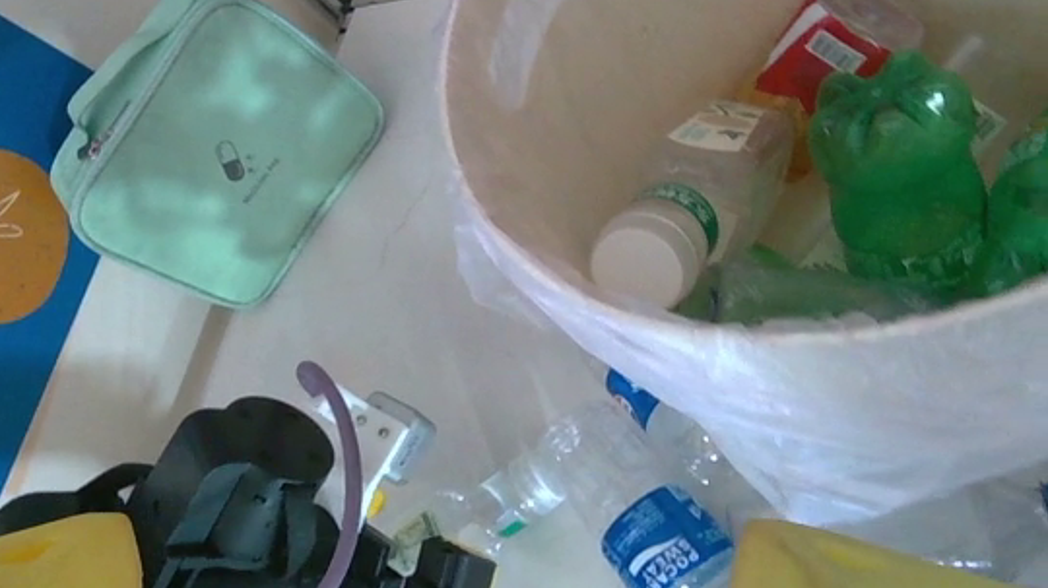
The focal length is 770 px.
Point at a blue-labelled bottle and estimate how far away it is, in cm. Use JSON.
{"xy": [662, 544], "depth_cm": 41.2}
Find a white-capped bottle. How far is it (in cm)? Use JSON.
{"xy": [691, 204], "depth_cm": 31.0}
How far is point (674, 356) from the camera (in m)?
0.201
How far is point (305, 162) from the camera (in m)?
0.728
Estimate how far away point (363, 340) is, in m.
0.688
